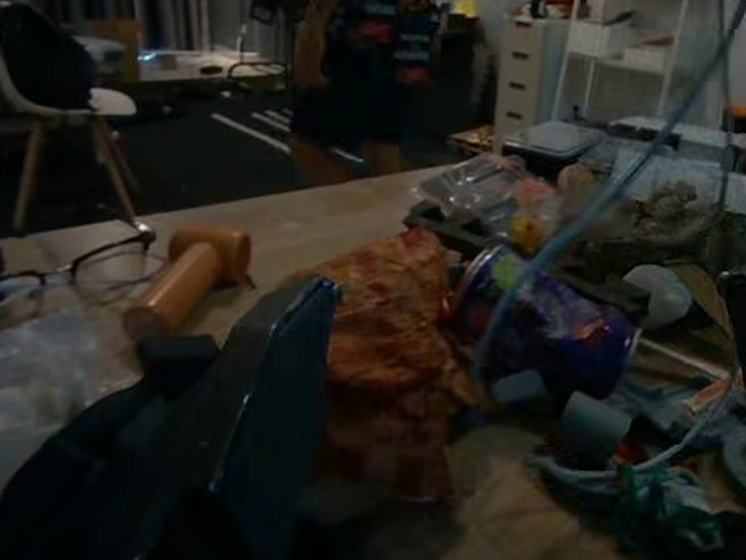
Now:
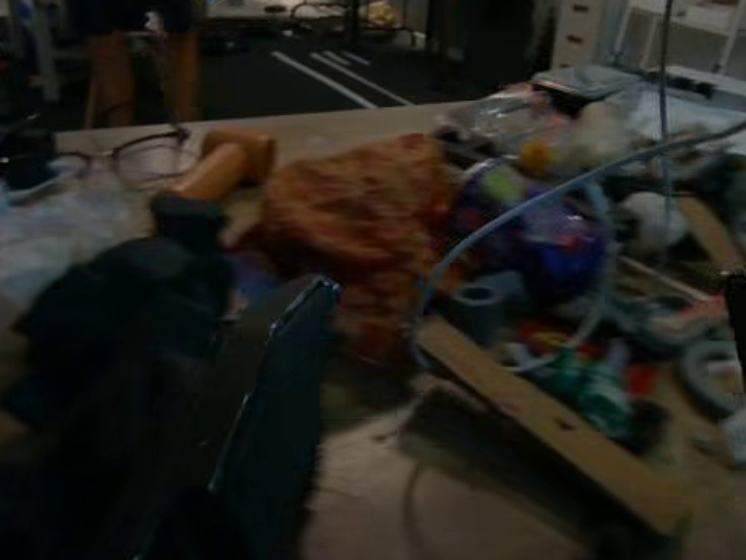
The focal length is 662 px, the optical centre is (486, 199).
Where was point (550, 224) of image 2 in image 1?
[564, 313]
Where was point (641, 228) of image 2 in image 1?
[649, 304]
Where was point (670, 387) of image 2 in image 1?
[718, 485]
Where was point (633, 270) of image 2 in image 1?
[647, 349]
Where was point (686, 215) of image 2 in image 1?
[689, 284]
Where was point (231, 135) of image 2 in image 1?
[201, 234]
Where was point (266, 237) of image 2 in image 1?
hidden
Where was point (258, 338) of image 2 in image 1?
on the gripper
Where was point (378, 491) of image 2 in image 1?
out of view
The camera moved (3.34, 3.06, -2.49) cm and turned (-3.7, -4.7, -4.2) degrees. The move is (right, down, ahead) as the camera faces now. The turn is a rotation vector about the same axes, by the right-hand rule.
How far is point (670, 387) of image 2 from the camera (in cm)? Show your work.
In image 1: (718, 485)
Lens distortion: small
Without the rotation = (718, 485) rotated by (3.7, 4.7, 4.2) degrees = (753, 462)
Disparity in x = 753 − 670 = 83 px
Pixels from centre = 753 − 486 = 267 px
Depth = (focal length × move right − pixels from centre × move ahead) / disparity = (662 × 3.34 − 267 × (-2.49)) / 83 = (2211.08 − (-664.83)) / 83 = 2875.91 / 83 = 34.6 cm
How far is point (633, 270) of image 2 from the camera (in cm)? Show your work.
In image 1: (647, 349)
Lens distortion: small
Without the rotation = (647, 349) rotated by (3.7, 4.7, 4.2) degrees = (693, 321)
Disparity in x = 693 − 633 = 60 px
Pixels from centre = 693 − 486 = 207 px
Depth = (focal length × move right − pixels from centre × move ahead) / disparity = (662 × 3.34 − 207 × (-2.49)) / 60 = (2211.08 − (-515.43)) / 60 = 2726.51 / 60 = 45.4 cm
